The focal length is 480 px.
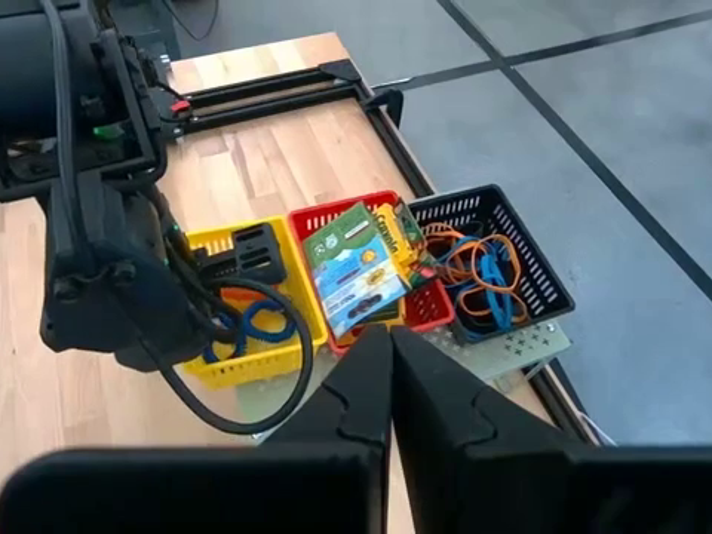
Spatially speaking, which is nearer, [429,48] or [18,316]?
[18,316]

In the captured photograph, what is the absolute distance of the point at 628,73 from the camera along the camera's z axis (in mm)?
2455

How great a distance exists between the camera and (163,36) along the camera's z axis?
2.104m

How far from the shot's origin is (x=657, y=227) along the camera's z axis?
1.912 m

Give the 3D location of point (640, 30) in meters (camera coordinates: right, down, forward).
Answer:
(1.587, -1.321, 2.688)

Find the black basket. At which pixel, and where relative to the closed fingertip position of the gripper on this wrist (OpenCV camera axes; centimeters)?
(527, 267), offset (15.7, -1.7, 35.9)

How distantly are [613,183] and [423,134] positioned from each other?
821 millimetres

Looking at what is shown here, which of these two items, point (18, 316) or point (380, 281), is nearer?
point (380, 281)

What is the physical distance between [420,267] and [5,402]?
484 mm

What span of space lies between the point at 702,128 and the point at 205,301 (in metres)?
2.680

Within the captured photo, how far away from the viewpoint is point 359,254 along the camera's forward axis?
1.372 ft

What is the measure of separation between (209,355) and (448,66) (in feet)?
7.620

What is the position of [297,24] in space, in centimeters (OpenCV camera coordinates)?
(-30.4, -126.0, 248.5)

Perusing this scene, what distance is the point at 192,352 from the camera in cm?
29.8

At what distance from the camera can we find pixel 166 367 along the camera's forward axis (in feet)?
0.945

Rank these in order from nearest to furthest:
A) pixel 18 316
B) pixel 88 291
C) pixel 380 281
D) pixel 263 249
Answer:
pixel 88 291 → pixel 263 249 → pixel 380 281 → pixel 18 316

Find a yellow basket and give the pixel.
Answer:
[239, 303]

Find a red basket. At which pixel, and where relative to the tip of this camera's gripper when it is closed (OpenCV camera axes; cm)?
(427,303), offset (5.6, 1.5, 32.9)

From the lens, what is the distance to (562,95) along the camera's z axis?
2.323m

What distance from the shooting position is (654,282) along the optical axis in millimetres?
1770
